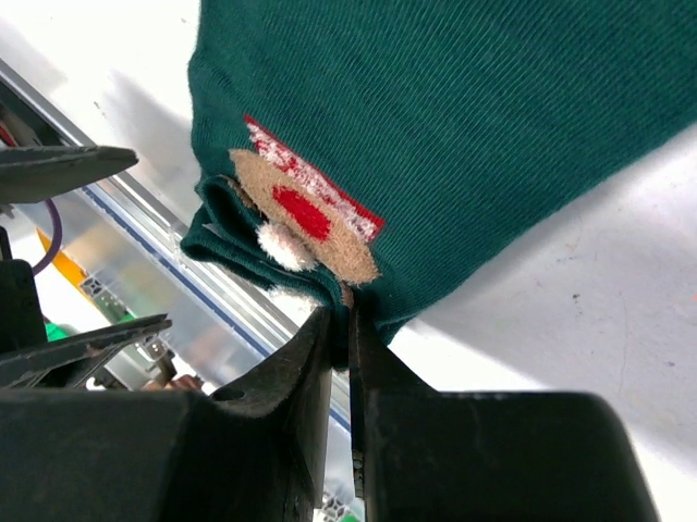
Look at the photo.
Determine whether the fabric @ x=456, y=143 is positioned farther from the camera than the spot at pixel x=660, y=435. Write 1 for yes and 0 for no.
0
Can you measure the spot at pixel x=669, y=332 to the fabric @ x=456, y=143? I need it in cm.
About 6.1cm apart.
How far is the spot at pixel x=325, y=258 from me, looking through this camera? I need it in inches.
Around 4.9in.
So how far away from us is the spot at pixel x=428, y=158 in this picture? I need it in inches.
It's roughly 3.2in from the lens.
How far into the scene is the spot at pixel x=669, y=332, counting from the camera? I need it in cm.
The spot at pixel x=669, y=332 sits about 8.8cm away.
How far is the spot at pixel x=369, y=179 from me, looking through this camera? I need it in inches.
That's 3.7in.
